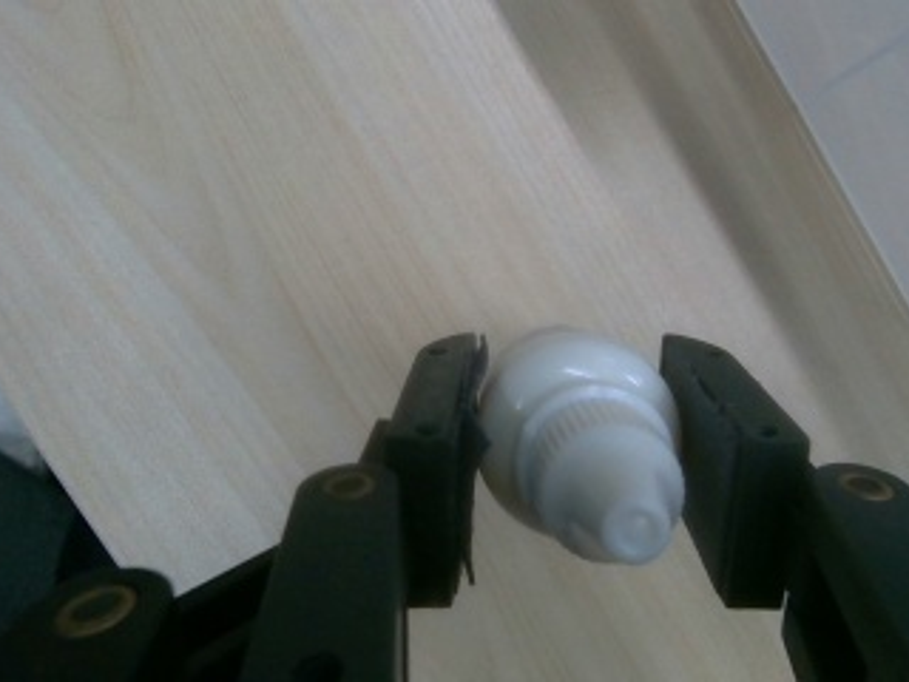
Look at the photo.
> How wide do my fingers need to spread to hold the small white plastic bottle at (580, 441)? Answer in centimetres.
2.6 cm
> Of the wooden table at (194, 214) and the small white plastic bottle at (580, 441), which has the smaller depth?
the small white plastic bottle
